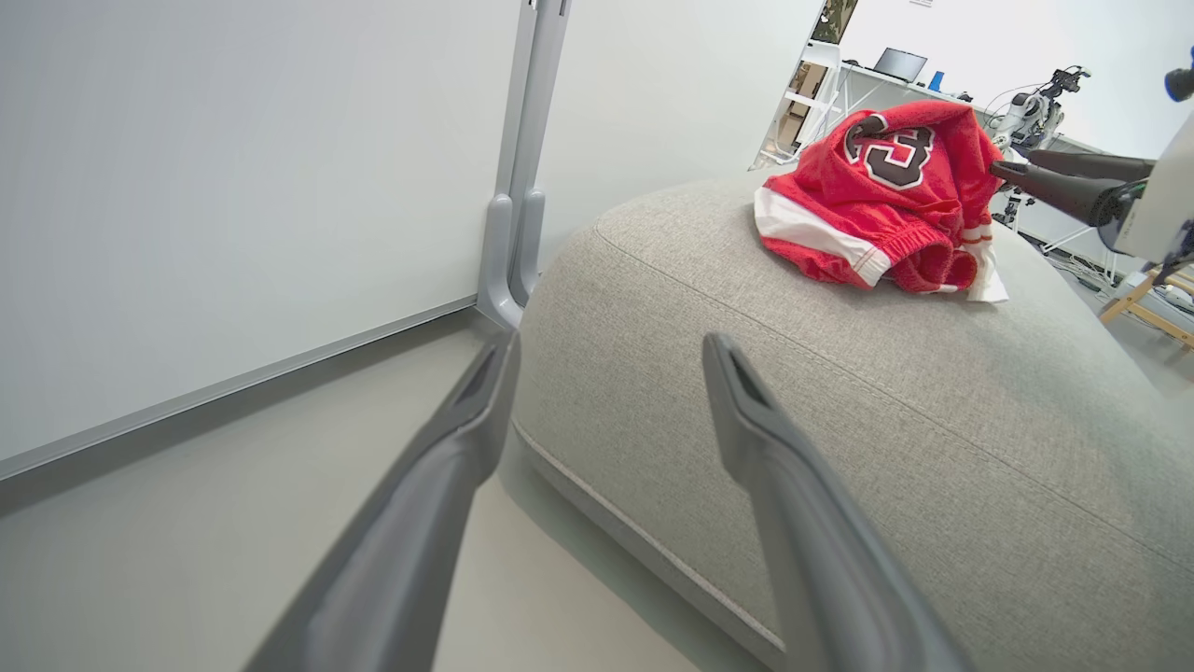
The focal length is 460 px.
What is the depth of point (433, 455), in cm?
7.1
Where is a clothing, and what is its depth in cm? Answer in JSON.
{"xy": [878, 216], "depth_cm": 31.3}
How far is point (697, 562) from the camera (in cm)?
36.5
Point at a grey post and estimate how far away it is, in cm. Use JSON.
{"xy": [523, 186], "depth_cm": 65.4}
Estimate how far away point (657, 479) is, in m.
0.359
